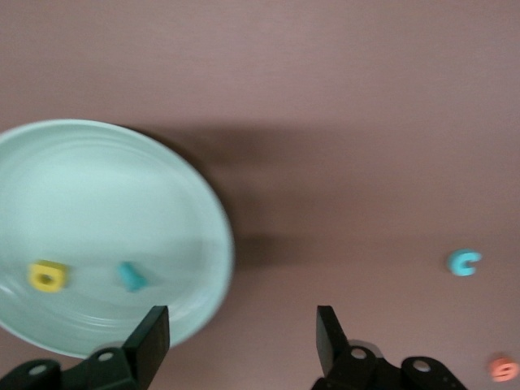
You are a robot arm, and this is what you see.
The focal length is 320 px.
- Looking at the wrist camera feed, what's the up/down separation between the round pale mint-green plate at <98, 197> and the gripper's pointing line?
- 5.7 cm up
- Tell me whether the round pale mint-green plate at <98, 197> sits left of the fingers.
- yes
